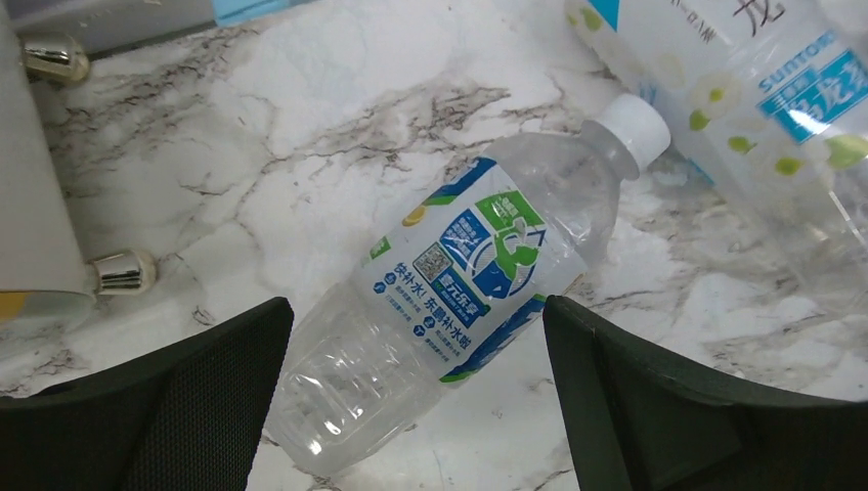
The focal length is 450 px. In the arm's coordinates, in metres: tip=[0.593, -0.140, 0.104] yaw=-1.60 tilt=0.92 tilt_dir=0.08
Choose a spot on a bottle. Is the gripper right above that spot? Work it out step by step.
Bottle: at (492, 248)
Where the gripper would land: (423, 302)
Offset right in the picture ≈ 0.025 m
Offset up in the picture ≈ 0.021 m
Picture right, in the arm's axes = (cos(yaw), sin(yaw)) = (cos(-1.60), sin(-1.60)) = (-0.029, -1.000)
Picture up, in the arm's axes = (-sin(yaw), cos(yaw)) = (1.000, -0.029)
Move = offset right × picture right + offset up × picture up = 0.025 × (-0.029, -1.000) + 0.021 × (1.000, -0.029) = (0.020, -0.026) m
New position = tip + move = (0.593, -0.140) + (0.020, -0.026) = (0.613, -0.166) m
Length of the move = √(0.020² + (-0.026)²) = 0.033 m
Lined up (within 0.02 m)? 0.033 ≥ 0.02, so no
